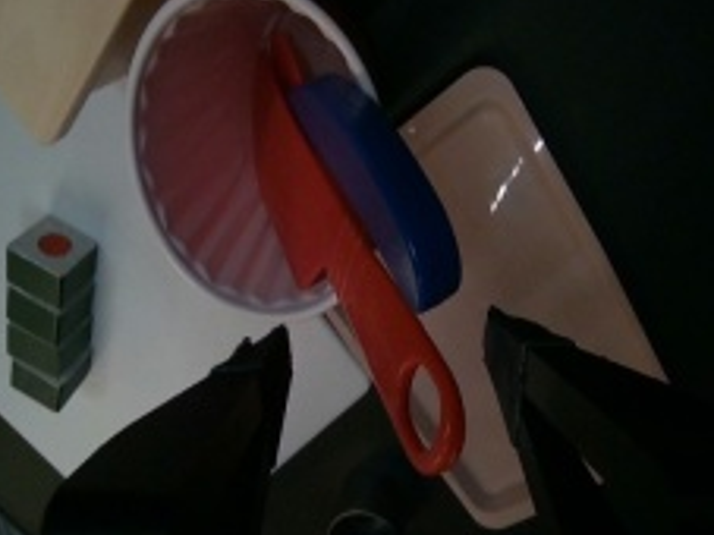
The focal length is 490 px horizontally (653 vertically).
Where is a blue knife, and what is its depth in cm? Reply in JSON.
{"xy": [388, 184], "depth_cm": 14.3}
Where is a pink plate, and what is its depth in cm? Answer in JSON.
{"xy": [520, 215], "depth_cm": 28.2}
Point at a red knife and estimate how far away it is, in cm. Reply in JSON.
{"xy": [353, 278], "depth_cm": 17.4}
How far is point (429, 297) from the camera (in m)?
0.140
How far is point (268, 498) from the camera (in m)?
0.394
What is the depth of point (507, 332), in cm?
12.7
